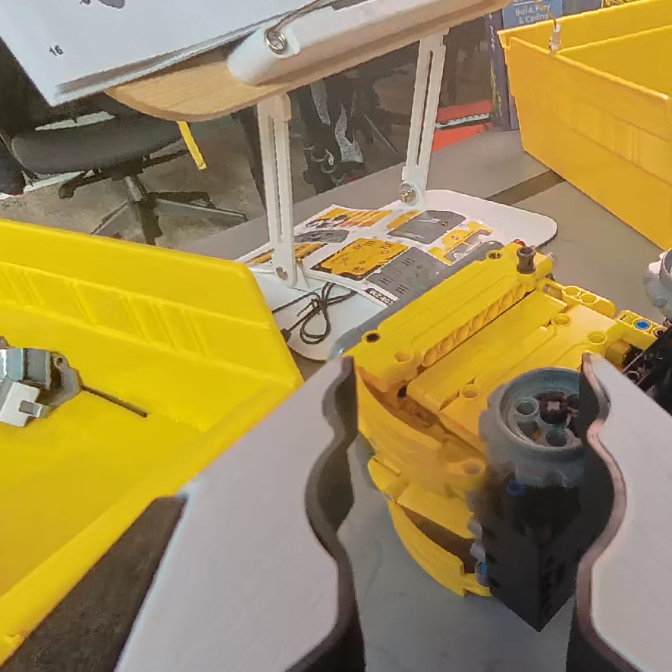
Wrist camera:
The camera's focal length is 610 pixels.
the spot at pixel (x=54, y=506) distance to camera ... 334 mm
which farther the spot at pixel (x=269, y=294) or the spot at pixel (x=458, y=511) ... the spot at pixel (x=269, y=294)
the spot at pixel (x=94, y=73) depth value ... 281 mm
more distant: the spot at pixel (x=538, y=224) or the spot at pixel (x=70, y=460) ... the spot at pixel (x=538, y=224)
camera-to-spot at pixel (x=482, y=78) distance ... 900 mm
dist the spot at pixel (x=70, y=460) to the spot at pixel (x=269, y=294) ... 173 mm
